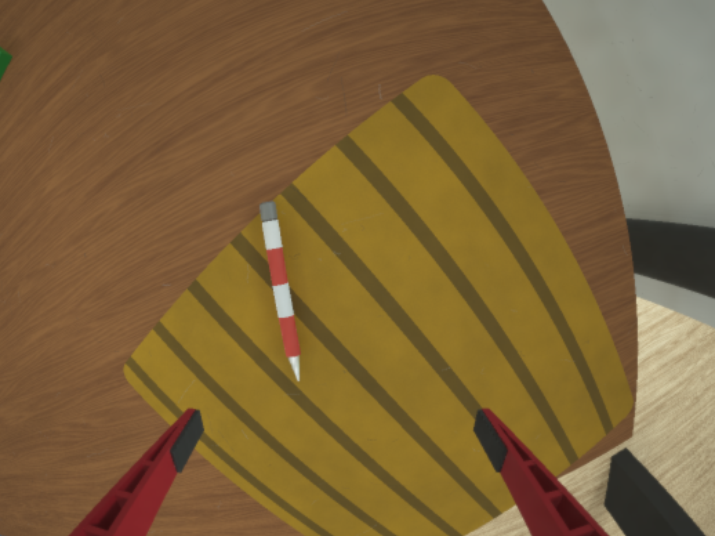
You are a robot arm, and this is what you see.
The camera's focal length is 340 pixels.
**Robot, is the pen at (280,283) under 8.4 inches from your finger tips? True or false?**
True.

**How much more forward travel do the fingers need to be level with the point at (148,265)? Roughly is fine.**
I'd say 5 inches.

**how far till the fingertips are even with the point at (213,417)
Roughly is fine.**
Roughly 4 inches ahead of the tips.

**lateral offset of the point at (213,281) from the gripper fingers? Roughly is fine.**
Estimate: 3 inches to the left.

